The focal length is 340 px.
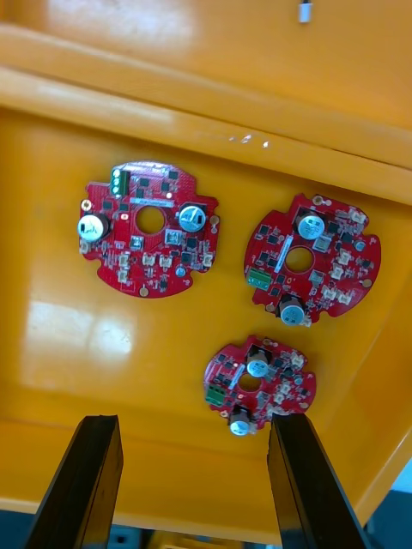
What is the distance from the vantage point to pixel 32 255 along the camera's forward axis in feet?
0.791

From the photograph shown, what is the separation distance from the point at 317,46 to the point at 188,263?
0.489ft

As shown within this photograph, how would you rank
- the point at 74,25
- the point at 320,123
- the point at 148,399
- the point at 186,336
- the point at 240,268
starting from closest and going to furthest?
the point at 320,123
the point at 74,25
the point at 240,268
the point at 186,336
the point at 148,399

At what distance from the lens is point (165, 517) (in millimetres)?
271

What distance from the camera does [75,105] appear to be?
0.143 metres

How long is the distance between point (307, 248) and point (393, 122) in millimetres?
92

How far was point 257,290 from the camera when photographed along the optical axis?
0.808ft

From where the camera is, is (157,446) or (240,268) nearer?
(240,268)

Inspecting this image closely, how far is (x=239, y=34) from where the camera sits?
0.187 metres

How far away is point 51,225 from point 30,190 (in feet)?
0.084

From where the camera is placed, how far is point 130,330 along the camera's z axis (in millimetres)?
267

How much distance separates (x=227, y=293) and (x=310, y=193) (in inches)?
3.59

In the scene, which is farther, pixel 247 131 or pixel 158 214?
pixel 158 214

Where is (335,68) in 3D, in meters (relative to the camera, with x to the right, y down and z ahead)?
(0.080, -0.115, 0.193)

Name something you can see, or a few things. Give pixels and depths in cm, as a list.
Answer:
- smallest-looking board (259, 385): 28.3 cm

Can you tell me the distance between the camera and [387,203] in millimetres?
222

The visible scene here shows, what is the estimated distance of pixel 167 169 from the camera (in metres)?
0.214

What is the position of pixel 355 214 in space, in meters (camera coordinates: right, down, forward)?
(0.099, -0.032, 0.211)
